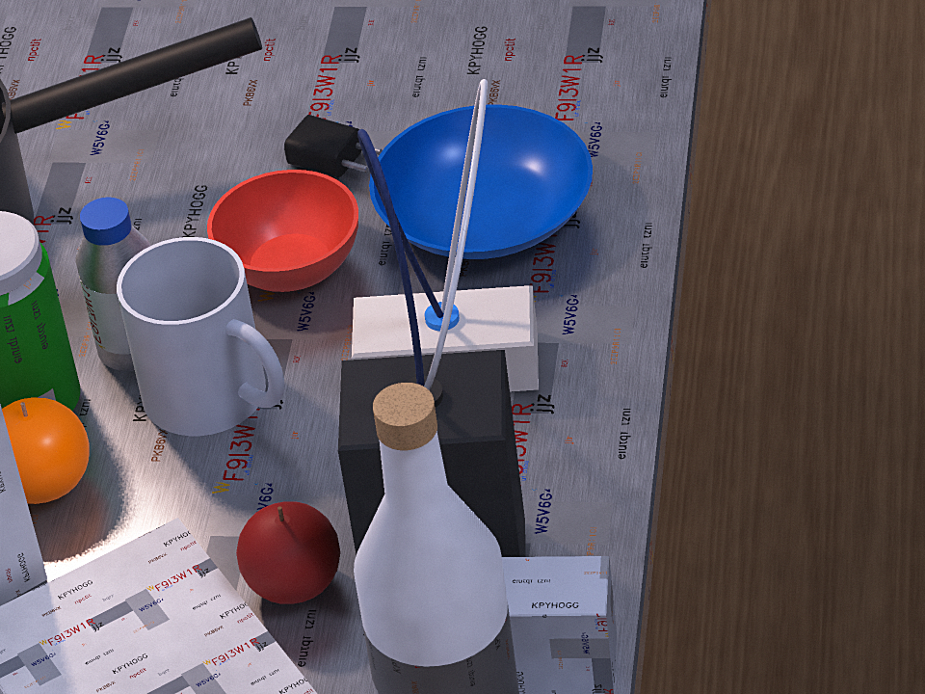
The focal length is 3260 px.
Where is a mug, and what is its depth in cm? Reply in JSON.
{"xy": [201, 352], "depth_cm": 196.8}
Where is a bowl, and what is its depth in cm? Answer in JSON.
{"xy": [510, 185], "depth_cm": 215.1}
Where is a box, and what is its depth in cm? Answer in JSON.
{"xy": [562, 624], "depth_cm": 179.4}
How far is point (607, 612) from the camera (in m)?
1.796
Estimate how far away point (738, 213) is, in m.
3.392
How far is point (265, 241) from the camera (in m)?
2.133
